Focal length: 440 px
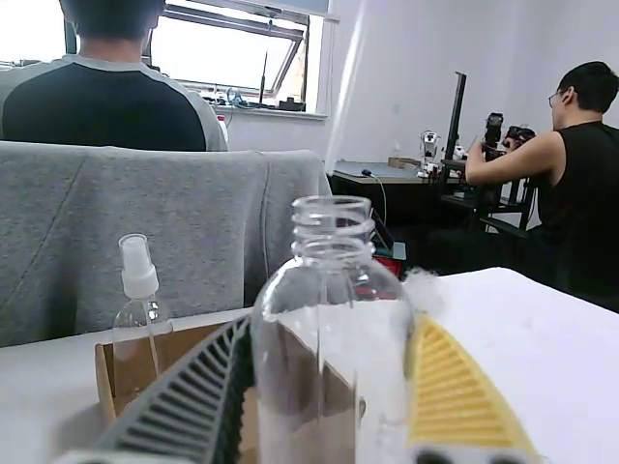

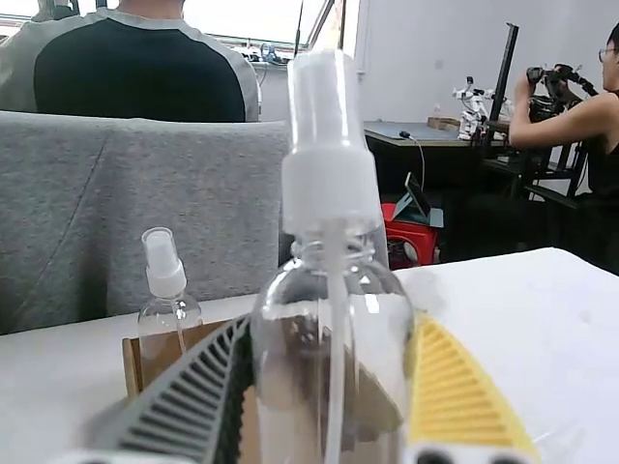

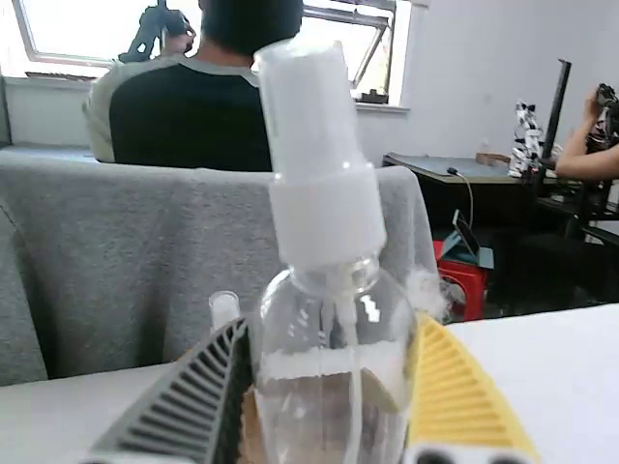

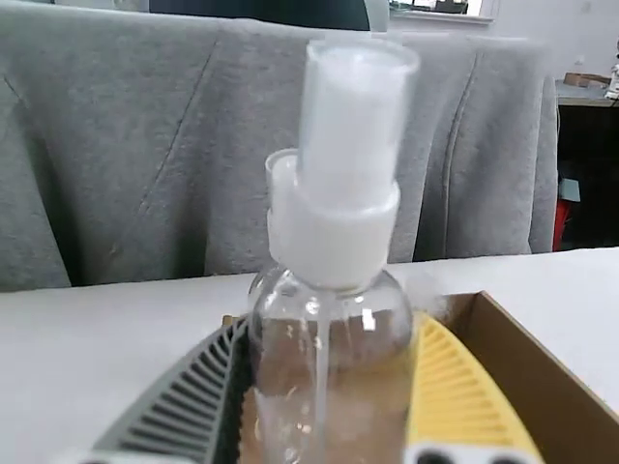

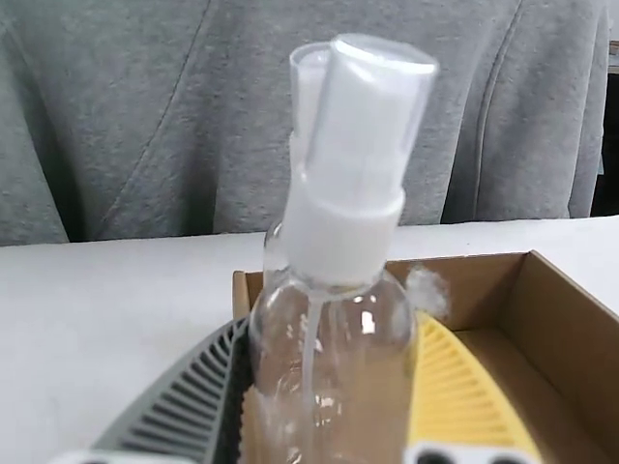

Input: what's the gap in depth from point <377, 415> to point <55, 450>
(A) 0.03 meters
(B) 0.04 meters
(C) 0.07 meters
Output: C
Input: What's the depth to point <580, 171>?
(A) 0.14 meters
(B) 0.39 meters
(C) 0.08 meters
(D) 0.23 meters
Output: B
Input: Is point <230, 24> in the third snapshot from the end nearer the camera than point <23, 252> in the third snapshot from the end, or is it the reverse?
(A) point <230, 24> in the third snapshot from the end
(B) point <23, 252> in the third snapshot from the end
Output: B
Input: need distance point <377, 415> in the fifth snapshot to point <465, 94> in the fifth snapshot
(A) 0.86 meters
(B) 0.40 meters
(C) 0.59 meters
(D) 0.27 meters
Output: D
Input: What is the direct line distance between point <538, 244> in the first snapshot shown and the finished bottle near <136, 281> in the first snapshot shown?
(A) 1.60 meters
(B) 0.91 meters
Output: A
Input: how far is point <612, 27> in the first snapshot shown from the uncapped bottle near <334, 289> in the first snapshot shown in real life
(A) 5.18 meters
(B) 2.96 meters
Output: B
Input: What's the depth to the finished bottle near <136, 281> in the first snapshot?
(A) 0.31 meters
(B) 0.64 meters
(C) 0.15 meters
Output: A
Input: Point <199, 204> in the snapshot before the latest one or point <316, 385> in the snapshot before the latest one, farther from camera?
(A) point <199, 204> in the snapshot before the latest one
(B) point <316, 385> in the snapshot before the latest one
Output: A
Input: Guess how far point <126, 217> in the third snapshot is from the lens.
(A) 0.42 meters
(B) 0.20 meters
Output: A
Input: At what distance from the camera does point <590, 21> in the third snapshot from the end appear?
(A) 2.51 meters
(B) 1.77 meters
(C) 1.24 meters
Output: A
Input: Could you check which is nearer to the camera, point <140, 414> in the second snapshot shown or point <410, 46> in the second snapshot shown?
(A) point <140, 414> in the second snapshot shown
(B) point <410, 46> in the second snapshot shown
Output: A
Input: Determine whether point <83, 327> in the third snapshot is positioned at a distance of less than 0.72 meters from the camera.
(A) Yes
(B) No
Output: A
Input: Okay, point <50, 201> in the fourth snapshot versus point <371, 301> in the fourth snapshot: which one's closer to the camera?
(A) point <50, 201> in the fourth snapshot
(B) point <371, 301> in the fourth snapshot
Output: B
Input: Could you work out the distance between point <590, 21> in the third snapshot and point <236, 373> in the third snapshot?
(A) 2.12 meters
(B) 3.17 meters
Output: B
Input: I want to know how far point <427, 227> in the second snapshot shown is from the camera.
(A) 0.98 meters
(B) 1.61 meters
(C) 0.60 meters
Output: B
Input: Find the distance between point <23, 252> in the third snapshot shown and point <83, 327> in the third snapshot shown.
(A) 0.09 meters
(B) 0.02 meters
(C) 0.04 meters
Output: A
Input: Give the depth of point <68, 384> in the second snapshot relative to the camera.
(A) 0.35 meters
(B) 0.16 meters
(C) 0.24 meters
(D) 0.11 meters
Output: A
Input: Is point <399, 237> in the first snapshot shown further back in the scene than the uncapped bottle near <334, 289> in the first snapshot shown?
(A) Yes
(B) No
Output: A
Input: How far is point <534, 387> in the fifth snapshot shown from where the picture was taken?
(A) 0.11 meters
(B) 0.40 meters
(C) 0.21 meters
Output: C
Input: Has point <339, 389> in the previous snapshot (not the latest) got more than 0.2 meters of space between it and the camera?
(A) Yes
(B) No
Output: B
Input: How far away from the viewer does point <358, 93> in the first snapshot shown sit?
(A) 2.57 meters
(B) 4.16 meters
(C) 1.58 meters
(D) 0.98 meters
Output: A
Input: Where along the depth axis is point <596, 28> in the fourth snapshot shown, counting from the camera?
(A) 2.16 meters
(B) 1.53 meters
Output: A
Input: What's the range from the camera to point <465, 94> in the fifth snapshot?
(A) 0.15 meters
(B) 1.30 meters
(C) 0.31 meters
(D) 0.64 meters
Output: C
